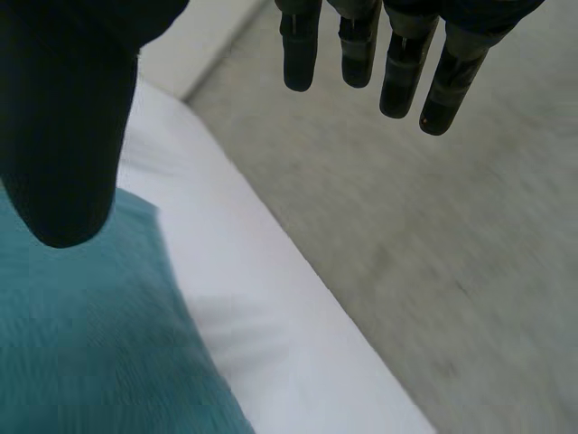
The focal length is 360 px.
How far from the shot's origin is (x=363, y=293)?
1.961ft

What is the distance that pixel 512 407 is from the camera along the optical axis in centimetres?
47.6

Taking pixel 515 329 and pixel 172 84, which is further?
pixel 172 84

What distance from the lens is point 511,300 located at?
1.617ft

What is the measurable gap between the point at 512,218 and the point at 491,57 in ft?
0.83

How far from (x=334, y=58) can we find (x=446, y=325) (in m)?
0.52

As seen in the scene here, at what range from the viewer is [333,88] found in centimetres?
68.0

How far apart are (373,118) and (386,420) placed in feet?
1.54

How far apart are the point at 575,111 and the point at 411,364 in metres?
0.43

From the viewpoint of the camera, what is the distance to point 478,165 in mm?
538

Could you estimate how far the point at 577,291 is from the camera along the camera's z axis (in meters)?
0.46

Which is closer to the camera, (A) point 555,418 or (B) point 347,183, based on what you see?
(A) point 555,418

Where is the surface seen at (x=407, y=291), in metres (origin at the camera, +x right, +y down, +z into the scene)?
(0.193, 0.123, 0.563)

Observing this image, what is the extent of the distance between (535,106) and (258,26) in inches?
22.64

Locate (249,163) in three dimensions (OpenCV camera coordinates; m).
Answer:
(-0.076, -0.108, 0.756)

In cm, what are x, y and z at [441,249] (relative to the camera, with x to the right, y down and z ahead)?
(24.0, 5.4, 54.7)

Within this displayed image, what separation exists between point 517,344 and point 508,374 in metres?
0.04

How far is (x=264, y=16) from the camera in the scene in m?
0.79

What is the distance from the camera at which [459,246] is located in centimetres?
53.5

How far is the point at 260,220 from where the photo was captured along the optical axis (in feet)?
2.15

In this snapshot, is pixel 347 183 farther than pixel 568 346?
Yes
